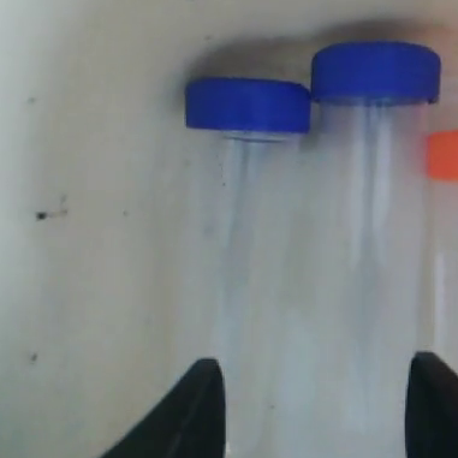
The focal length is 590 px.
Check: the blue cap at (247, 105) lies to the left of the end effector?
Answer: Yes.
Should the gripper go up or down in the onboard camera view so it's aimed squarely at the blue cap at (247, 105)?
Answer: That's a move up.
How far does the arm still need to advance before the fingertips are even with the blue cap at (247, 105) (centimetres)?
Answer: Roughly 4.8 cm ahead of the tips.
